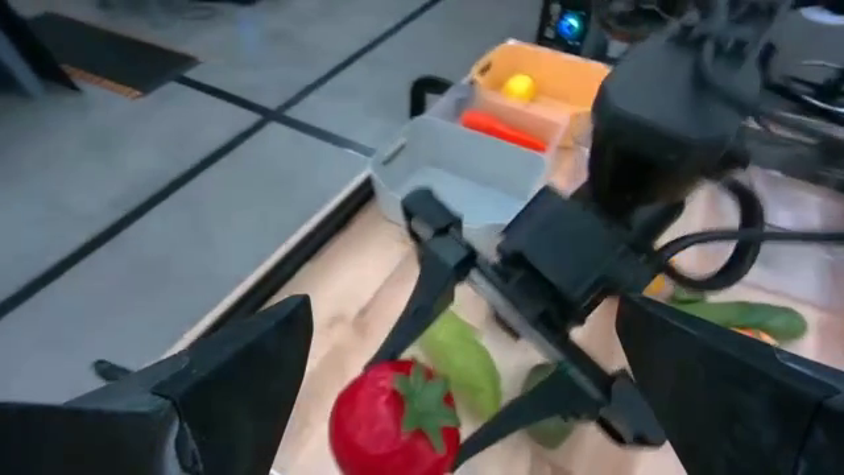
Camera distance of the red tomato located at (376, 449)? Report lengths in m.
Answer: approx. 0.193 m
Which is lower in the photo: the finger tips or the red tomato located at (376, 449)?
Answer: the red tomato located at (376, 449)
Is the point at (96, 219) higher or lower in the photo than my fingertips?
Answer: higher
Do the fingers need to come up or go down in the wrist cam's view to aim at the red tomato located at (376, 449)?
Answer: down
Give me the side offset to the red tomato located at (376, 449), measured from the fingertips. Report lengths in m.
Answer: 0.033 m left
